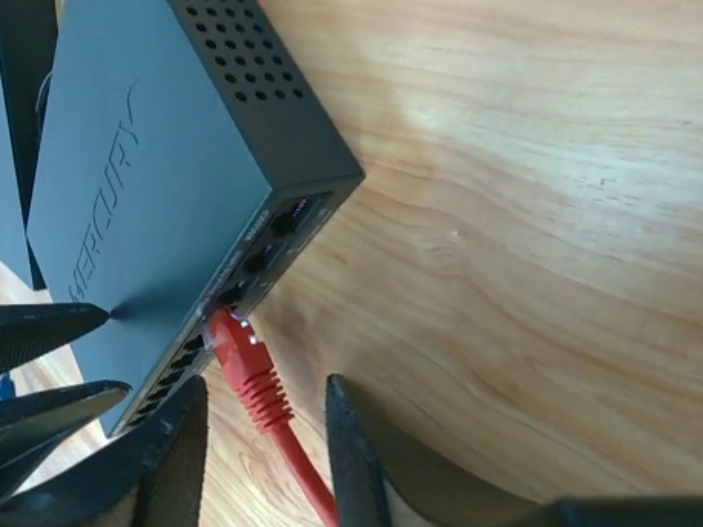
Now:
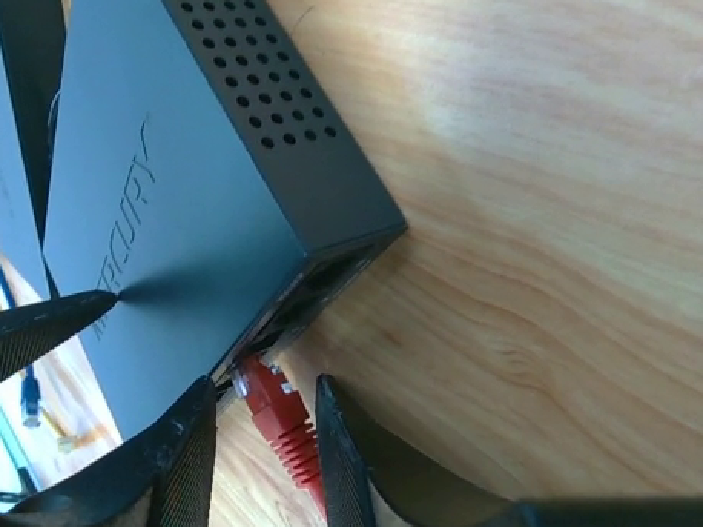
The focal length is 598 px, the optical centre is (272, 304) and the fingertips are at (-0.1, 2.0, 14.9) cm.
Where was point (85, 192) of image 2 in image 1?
[70, 167]
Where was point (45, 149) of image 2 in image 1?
[33, 133]
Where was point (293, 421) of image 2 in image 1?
[258, 368]
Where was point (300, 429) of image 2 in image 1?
[264, 375]
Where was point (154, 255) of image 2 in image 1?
[135, 216]
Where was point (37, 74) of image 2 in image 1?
[29, 64]
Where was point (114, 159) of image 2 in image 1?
[100, 127]
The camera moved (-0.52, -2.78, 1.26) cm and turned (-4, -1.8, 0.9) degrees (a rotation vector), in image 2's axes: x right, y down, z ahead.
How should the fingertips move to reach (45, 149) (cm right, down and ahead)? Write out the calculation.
Same point in image 1: (33, 133)
Lens distortion: small
Without the rotation = (33, 133) rotated by (4, 1.8, -0.9) degrees = (46, 93)
Disparity in y = 93 - 149 = -56 px
Pixels from centre = 93 - 304 = -211 px
Depth = (focal length × move down - pixels from centre × move ahead) / disparity = (598 × (-2.78) - (-211) × 1.26) / (-56) = (-1662.44 - (-265.86)) / (-56) = -1396.58 / (-56) = 24.9 cm
Right of the camera = (x - centre x) × depth / focal length = (45 - 272) × 24.9 / 598 = -9.5 cm
Down from the camera = (y - centre y) × depth / focal length = (149 - 304) × 24.9 / 598 = -6.5 cm
From the fingertips = (right, down, depth) - fingertips = (-9.5, -6.5, 24.9) - (-0.1, 2.0, 14.9) = (-9.4, -8.5, 10.0) cm
Between the fingers? no
